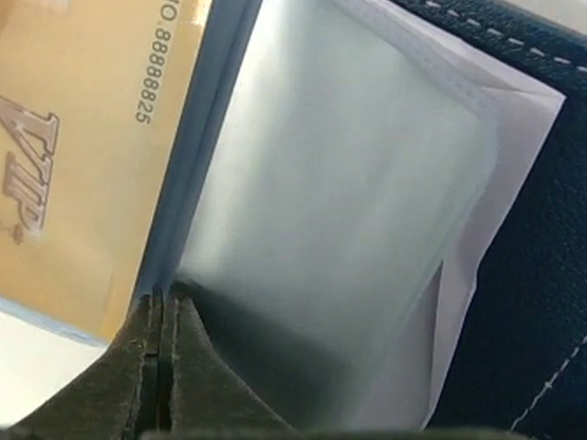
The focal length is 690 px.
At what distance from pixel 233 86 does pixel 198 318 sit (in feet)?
0.143

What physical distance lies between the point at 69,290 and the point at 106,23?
60mm

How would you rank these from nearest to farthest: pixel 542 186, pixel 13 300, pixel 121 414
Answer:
pixel 121 414, pixel 542 186, pixel 13 300

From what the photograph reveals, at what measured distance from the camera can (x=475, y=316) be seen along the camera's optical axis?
0.117 metres

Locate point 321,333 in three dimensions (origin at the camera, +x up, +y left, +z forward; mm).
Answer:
(-21, -5, 126)

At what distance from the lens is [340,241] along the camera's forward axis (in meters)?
0.118

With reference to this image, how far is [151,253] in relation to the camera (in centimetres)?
13.5

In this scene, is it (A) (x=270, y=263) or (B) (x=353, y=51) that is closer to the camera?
(B) (x=353, y=51)

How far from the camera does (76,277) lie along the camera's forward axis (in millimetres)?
141

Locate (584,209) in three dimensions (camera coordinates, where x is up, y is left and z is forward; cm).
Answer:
(0.1, -4.1, 10.4)

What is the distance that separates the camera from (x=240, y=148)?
12.0cm

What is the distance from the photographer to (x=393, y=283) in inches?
4.56

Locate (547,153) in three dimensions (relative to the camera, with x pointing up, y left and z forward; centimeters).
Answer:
(0.9, -3.5, 10.3)

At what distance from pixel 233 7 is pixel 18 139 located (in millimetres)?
50

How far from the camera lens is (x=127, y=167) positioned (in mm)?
126

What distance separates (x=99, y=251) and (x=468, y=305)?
0.233ft

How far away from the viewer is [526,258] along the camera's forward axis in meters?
0.110

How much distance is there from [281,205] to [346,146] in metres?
0.017

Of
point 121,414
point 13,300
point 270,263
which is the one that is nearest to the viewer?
point 121,414

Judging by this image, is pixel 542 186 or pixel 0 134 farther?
pixel 0 134

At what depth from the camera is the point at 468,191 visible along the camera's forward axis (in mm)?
104
